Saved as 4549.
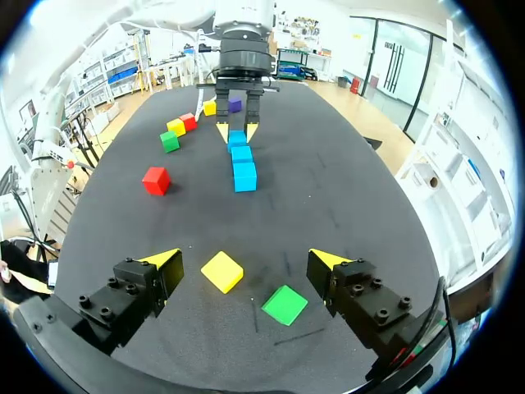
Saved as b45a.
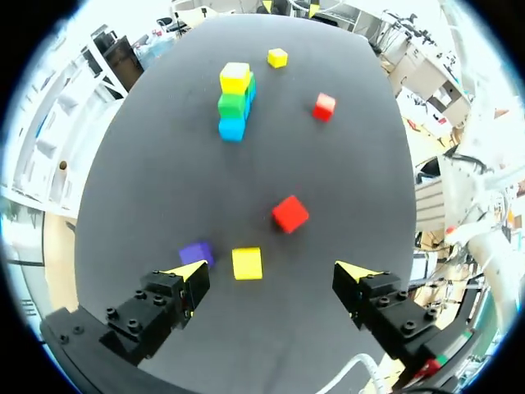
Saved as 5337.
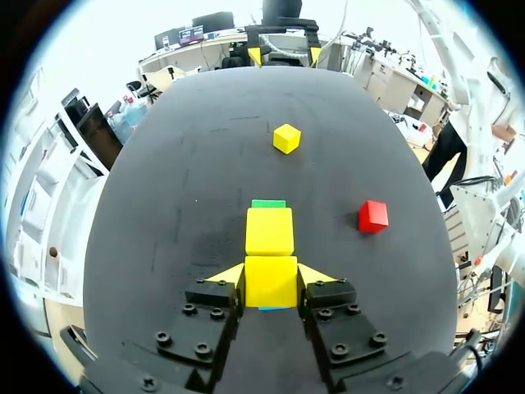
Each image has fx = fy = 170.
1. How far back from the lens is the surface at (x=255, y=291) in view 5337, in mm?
95 mm
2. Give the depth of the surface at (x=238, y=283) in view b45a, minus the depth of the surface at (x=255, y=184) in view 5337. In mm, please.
-34 mm
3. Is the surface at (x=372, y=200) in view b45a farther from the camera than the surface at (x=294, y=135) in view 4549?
No
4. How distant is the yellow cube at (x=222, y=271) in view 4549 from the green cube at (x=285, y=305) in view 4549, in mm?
66 mm
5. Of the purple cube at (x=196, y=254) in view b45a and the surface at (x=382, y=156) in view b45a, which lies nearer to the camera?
The purple cube at (x=196, y=254) in view b45a
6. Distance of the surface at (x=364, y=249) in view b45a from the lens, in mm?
219 mm
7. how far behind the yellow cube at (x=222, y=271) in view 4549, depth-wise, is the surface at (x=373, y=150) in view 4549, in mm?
190 mm
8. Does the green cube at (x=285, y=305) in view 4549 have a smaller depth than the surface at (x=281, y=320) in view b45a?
Yes
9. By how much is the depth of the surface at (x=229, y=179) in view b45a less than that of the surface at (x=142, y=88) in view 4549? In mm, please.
2637 mm
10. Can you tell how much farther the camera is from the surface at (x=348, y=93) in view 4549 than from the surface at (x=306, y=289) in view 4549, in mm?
2984 mm
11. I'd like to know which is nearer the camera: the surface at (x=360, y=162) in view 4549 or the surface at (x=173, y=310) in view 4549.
The surface at (x=173, y=310) in view 4549
